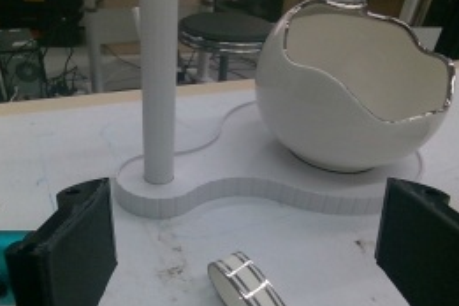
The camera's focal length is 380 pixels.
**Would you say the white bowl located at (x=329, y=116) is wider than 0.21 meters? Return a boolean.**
False

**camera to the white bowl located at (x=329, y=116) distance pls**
I'd say 23.5 centimeters.

